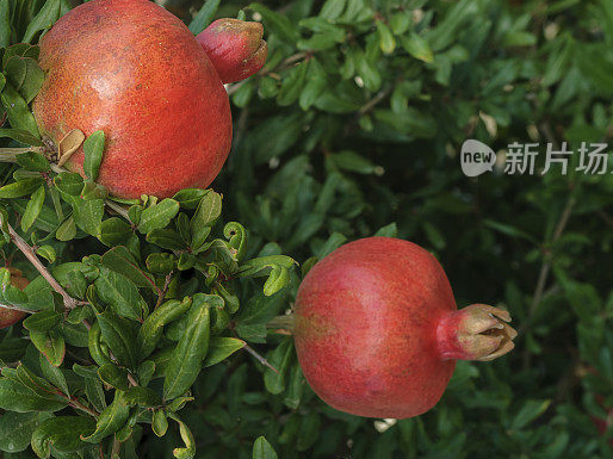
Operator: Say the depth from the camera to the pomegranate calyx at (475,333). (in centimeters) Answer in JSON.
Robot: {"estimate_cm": 55.7}
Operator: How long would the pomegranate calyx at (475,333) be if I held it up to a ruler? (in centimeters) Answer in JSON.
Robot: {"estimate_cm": 4.1}
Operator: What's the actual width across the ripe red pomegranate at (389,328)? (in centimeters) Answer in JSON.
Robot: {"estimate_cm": 9.3}
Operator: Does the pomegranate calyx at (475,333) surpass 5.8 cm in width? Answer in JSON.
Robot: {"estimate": false}
